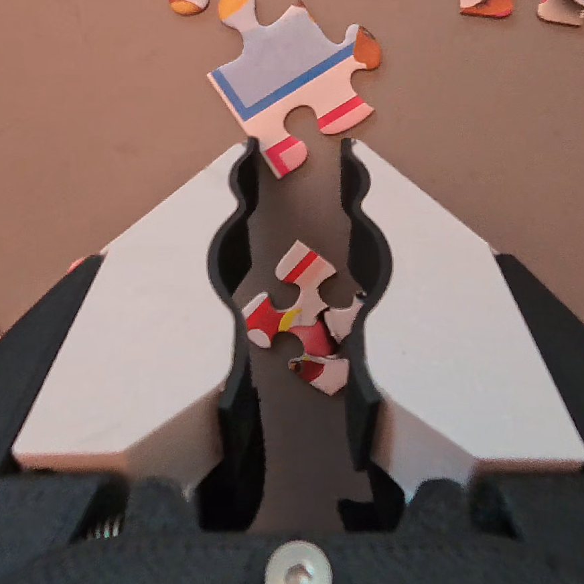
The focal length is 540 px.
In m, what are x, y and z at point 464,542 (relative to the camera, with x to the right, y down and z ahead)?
(0.017, 0.023, 0.056)

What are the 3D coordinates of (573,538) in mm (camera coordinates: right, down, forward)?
(29, 24, 60)

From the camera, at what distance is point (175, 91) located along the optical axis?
5.74 inches

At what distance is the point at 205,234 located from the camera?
0.098m

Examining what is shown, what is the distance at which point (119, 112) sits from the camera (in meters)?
0.149

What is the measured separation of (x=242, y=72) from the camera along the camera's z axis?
0.468 ft

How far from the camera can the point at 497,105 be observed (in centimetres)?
14.2

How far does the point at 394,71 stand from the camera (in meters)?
0.140

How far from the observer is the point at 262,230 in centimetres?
15.8

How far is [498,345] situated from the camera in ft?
0.259

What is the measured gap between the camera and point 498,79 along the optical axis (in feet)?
0.457
